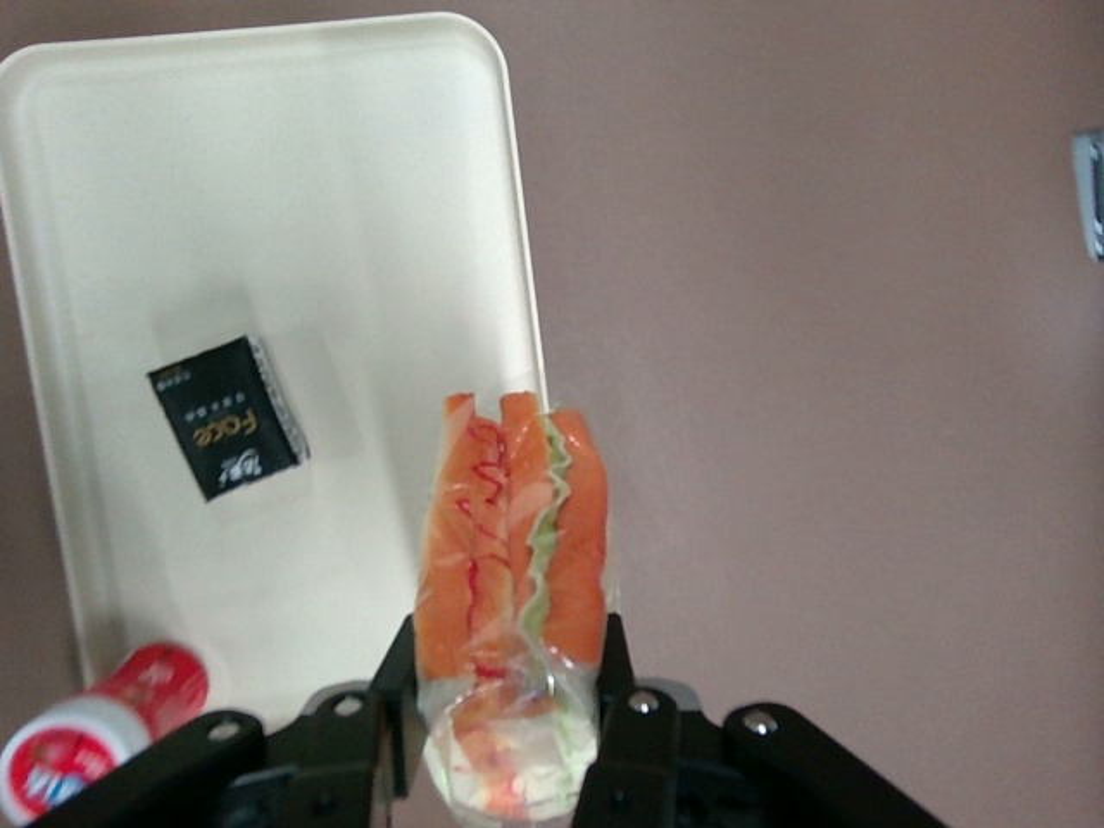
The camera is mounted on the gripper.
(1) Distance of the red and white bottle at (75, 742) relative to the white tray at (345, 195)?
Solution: The real-world distance between the white tray at (345, 195) and the red and white bottle at (75, 742) is approximately 11.3 inches.
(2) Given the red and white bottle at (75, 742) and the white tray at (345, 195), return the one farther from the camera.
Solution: Seen from the camera, of the red and white bottle at (75, 742) and the white tray at (345, 195) the further one is the white tray.
